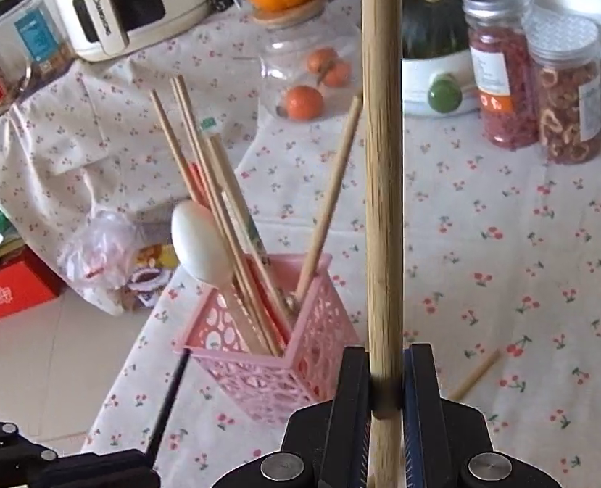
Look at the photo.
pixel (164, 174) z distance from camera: 31 inches
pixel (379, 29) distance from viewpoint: 3 inches
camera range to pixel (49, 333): 39 inches
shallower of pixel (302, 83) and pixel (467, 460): Pixel (467, 460)
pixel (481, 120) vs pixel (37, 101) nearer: Pixel (481, 120)
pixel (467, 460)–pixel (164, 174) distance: 30 inches
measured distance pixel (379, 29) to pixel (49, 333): 42 inches
